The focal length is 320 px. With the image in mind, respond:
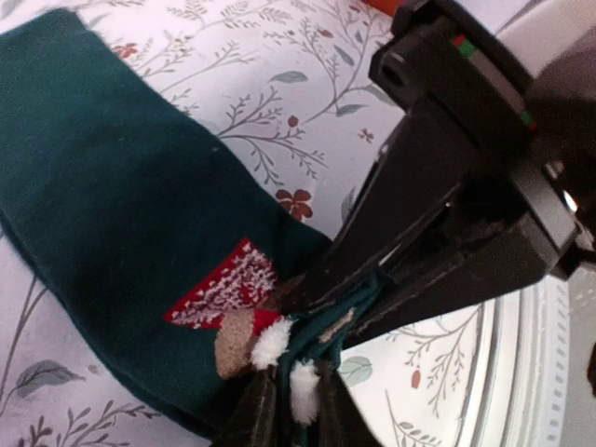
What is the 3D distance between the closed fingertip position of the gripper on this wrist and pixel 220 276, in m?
0.043

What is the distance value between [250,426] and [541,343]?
0.694 feet

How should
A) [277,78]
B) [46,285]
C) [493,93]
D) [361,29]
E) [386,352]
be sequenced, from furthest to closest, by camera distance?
[361,29], [277,78], [386,352], [46,285], [493,93]

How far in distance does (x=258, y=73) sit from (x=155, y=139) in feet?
0.250

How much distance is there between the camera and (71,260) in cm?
8.7

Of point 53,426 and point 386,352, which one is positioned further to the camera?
point 386,352

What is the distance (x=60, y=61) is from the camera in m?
0.112

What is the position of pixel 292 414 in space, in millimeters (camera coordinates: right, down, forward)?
(-1, 56, 79)

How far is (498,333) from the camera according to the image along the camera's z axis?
15.1 cm

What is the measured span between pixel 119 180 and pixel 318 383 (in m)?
0.096

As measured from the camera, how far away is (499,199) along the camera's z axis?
0.231ft

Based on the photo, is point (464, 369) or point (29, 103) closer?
point (29, 103)

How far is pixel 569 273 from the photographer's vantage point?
7.7 cm

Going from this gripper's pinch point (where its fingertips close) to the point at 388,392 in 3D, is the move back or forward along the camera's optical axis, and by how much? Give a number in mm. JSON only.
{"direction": "forward", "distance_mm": 21}

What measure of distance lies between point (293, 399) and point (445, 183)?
7.1 cm

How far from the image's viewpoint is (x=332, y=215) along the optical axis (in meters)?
0.141

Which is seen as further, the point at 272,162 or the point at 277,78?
the point at 277,78

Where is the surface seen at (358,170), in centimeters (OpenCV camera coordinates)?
(3.2, -2.4, 15.8)

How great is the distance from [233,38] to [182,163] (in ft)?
0.332

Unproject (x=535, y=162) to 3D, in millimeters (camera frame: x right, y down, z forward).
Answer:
(59, -14, 62)

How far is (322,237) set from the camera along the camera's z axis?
0.414ft

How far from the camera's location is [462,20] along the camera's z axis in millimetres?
60

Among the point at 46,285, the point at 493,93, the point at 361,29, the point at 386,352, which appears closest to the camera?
the point at 493,93

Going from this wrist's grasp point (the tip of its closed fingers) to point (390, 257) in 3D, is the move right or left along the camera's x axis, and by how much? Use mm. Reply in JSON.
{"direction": "right", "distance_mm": 25}

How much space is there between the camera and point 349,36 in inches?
8.64

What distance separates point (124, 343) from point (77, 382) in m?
0.023

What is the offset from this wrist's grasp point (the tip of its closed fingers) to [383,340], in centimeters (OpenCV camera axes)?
(3.7, -0.1, 3.1)
